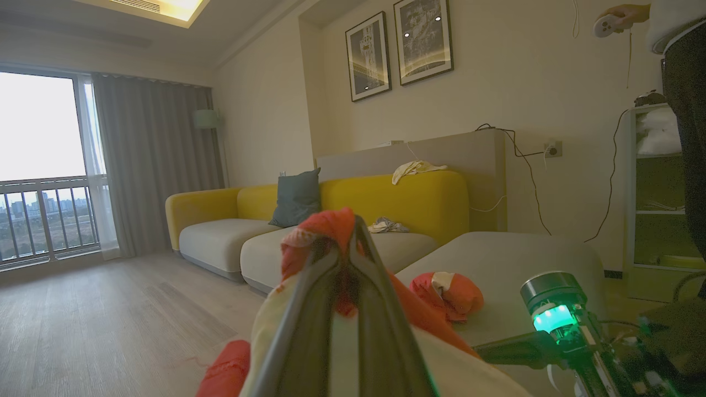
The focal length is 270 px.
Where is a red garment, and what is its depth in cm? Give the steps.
Position in the image: (447, 290)
Edges: (426, 272), (471, 312)
Apparent span = √((471 − 426)² + (312 − 272)²) = 60 px
Physical span ≈ 12.0 cm
Distance = focal length × physical span ÷ apparent span = 270 × 12.0 ÷ 60 = 54.0 cm
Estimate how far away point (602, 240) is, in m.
1.40
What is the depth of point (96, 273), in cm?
239.6
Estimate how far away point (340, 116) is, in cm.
253.7
